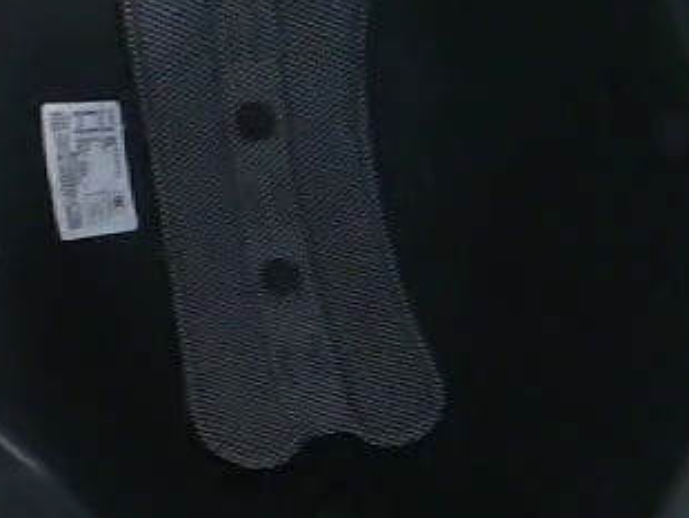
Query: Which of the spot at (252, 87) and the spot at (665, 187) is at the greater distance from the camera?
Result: The spot at (252, 87) is farther.
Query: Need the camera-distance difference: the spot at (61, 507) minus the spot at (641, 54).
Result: Looks like -71 millimetres.
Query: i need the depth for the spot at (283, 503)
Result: 317 millimetres.
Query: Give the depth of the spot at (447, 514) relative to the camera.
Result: It's about 311 millimetres away.
